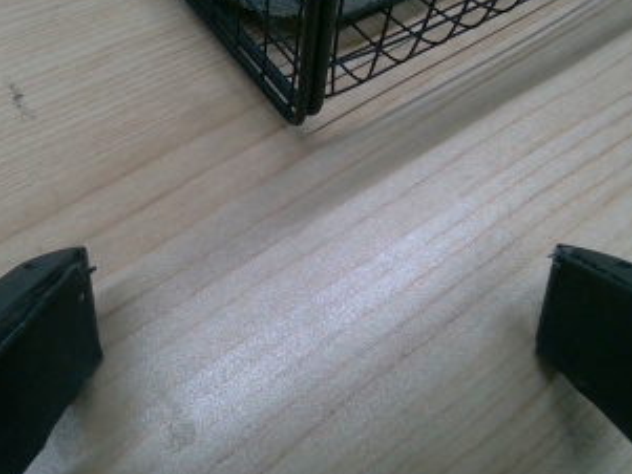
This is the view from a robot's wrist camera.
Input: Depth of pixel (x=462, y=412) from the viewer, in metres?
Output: 0.093 m.
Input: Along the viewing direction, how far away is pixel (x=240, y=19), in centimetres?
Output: 12.3 cm.
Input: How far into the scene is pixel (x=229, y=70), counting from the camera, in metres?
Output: 0.129 m.
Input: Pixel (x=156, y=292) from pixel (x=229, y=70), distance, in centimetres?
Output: 6.9 cm.
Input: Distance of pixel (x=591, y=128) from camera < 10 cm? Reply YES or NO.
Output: NO.
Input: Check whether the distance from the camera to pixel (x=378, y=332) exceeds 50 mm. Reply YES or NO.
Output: YES.
